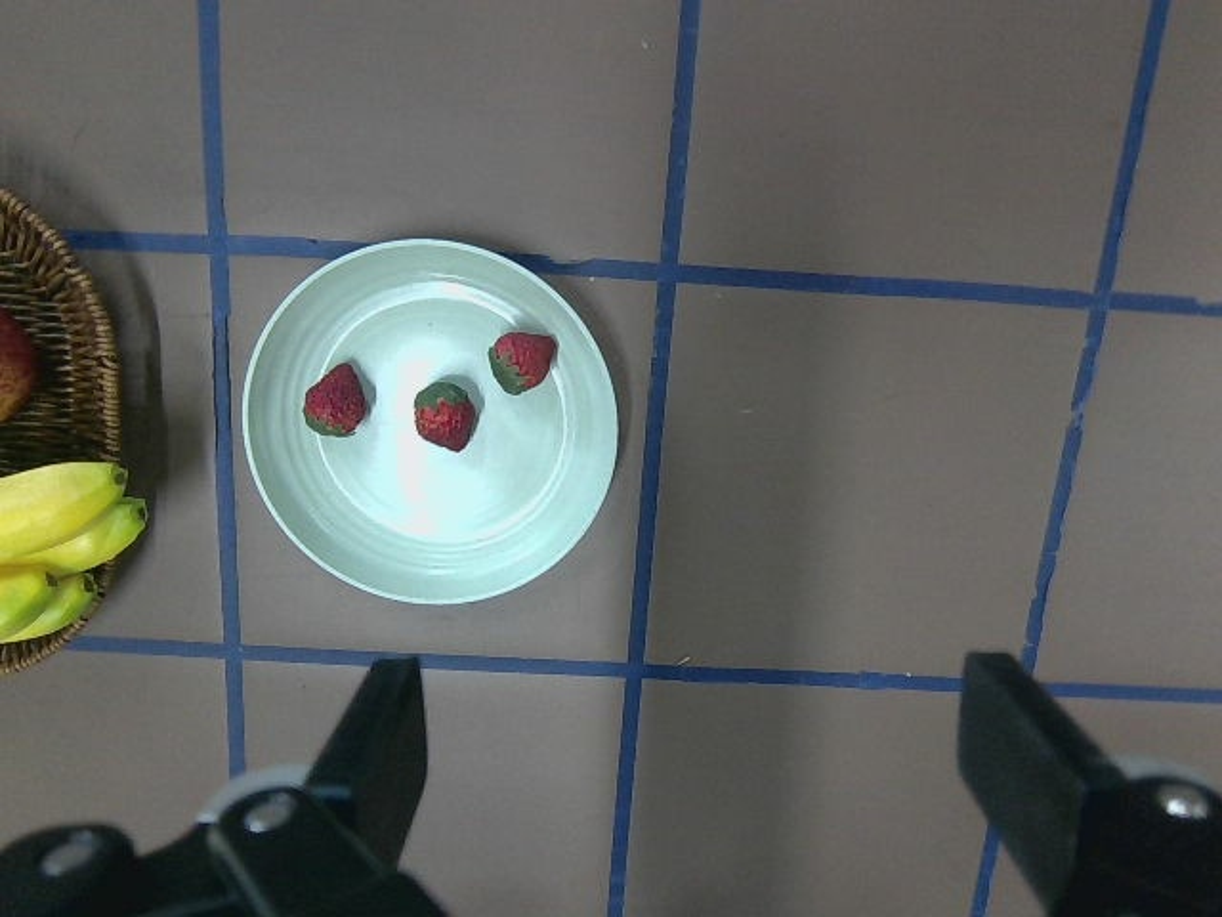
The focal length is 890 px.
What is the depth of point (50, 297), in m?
0.458
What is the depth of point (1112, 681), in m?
0.547
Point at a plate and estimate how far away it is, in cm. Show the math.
Position in the image: (413, 520)
Opposite edges: (243, 421), (615, 421)
Apparent size = 615 - 243 = 372 px
Physical size: about 19.3 cm
Distance from the camera = focal length * physical size / apparent size = 890 * 19.3 / 372 = 46.2 cm
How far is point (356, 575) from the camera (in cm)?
48.3
